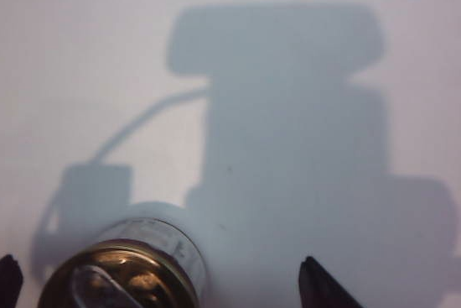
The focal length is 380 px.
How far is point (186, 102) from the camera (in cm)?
16.2
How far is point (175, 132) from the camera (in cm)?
16.2
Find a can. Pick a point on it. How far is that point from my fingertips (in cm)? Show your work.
Where the fingertips would meet: at (161, 270), depth: about 9.6 cm
Can: at (126, 262), depth: about 12.5 cm
Ahead = object depth - fingertip depth = 12.5 - 9.6 = 2.9 cm
Right of the fingertips: about -1.4 cm
Down from the fingertips: about 0.9 cm
Straight-line distance = sqrt(ahead^2 + right^2 + down^2) = sqrt(2.9^2 + (-1.4)^2 + 0.9^2) = 3.3 cm
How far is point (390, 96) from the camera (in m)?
0.15
